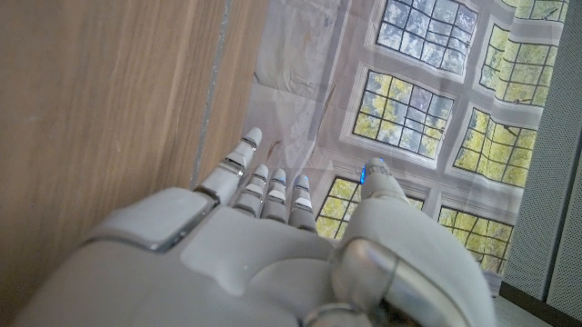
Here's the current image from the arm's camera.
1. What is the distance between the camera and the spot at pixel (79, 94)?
Roughly 0.099 m
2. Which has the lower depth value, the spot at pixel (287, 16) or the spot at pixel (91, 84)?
The spot at pixel (91, 84)
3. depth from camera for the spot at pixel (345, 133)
Roughly 0.543 m
